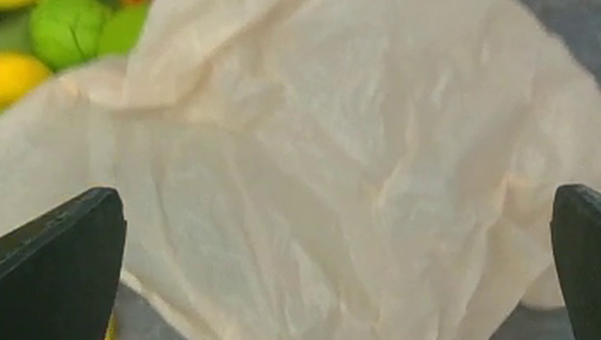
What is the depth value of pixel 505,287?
14.1 in
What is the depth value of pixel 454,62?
13.7 in
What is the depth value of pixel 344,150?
13.9 in
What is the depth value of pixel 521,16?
14.3 in
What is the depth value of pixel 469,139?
13.5 in
